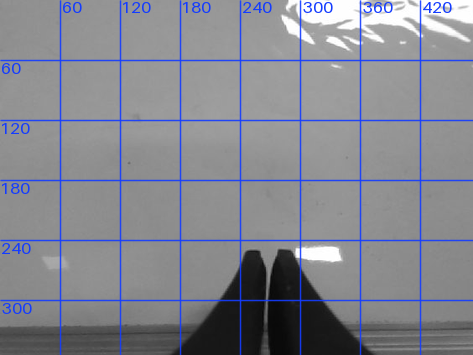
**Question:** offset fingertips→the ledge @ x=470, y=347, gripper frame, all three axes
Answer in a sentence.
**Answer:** I can touch the ledge @ x=470, y=347 with my fingertips by moving 7 centimeters right, 4 centimeters down and 2 centimeters forward.

